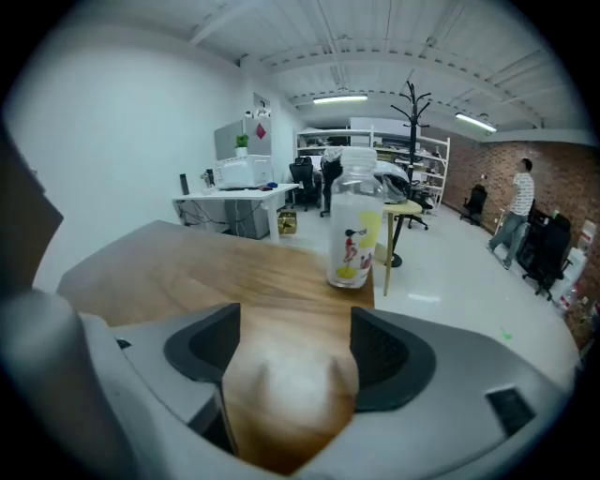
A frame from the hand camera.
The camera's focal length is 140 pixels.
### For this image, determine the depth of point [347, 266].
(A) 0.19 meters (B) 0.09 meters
A

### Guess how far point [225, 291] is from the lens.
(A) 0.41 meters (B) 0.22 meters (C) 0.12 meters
B

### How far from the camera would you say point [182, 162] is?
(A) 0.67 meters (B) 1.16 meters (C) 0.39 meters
B

